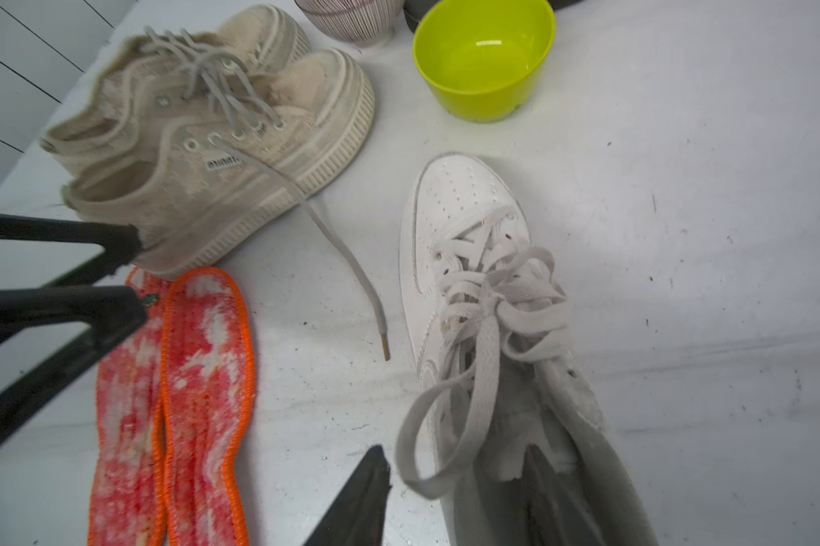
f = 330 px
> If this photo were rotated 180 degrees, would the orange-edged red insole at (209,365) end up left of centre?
no
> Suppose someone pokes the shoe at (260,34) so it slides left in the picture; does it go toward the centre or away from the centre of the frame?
away from the centre
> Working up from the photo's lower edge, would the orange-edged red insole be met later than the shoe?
no
